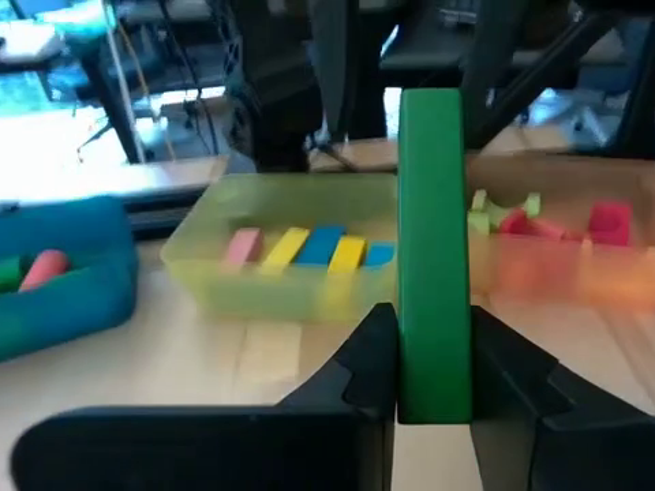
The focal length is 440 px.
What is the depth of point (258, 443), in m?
0.035
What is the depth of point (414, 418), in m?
0.084
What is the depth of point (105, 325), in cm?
36.9
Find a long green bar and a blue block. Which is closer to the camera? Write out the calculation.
Long green bar: pixel (433, 240), depth ≈ 9.6 cm
Blue block: pixel (321, 244), depth ≈ 41.6 cm
Comparison: 9.6 < 41.6
Answer: long green bar
